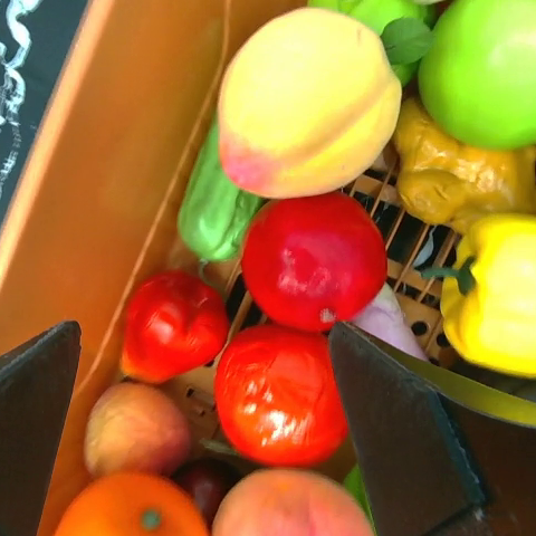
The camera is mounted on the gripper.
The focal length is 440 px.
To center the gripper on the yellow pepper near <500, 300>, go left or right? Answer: Right.
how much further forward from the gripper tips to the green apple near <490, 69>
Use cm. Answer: About 10.0 centimeters.
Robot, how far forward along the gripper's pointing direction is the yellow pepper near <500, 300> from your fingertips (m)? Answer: About 0.028 meters.
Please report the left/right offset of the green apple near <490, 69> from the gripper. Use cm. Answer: Right by 12.1 centimeters.
